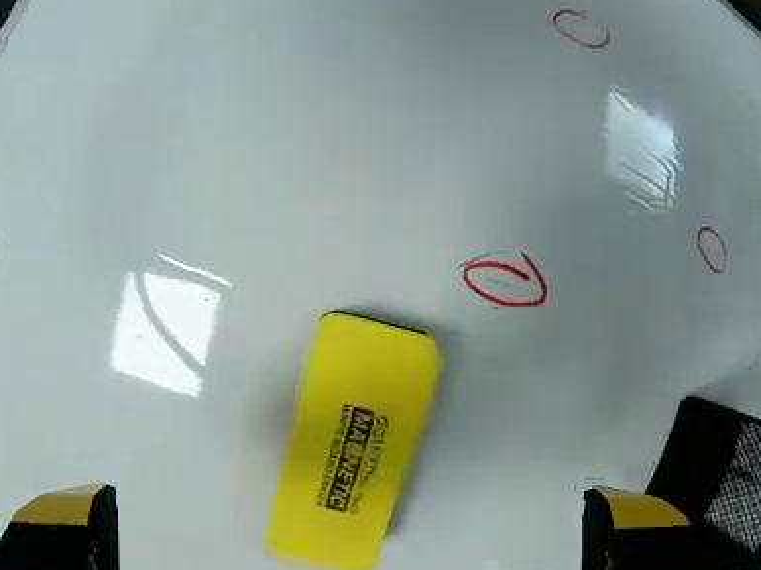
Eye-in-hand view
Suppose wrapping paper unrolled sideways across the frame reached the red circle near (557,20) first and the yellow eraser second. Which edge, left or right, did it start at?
Right.
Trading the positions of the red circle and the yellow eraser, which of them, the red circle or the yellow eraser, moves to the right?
The yellow eraser.
